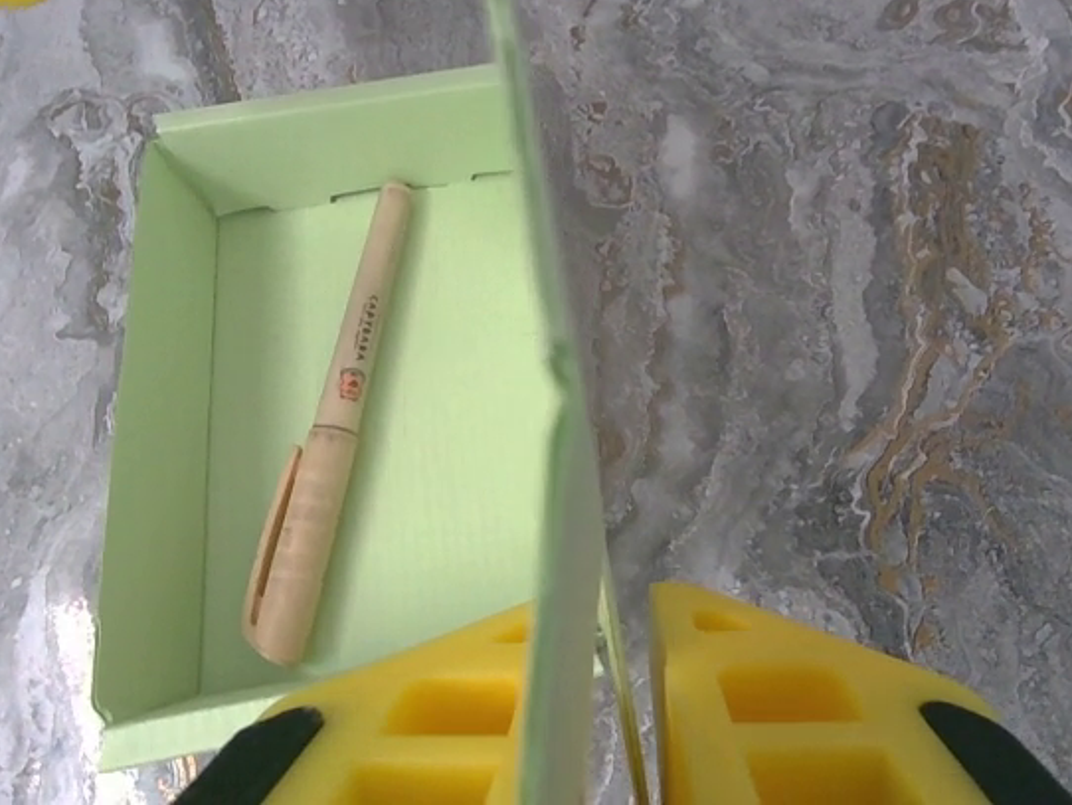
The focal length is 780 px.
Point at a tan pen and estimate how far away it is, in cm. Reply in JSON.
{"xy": [285, 582], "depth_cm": 19.1}
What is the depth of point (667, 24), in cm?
27.7
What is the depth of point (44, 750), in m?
0.187
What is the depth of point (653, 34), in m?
0.275
